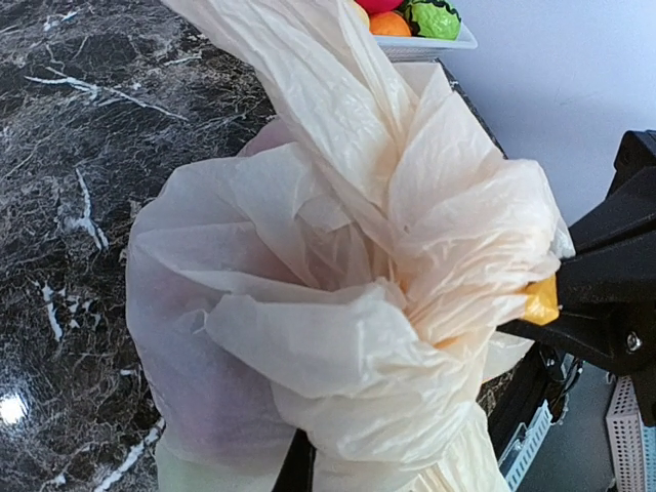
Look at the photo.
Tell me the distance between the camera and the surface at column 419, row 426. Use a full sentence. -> The estimated depth of the surface at column 419, row 426 from the camera is 0.061 meters.
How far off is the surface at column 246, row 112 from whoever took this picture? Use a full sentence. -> The picture puts the surface at column 246, row 112 at a depth of 0.317 meters.
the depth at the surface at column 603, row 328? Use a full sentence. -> From the viewpoint of this photo, the surface at column 603, row 328 is 0.097 meters away.
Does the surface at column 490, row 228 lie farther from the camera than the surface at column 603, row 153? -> No.
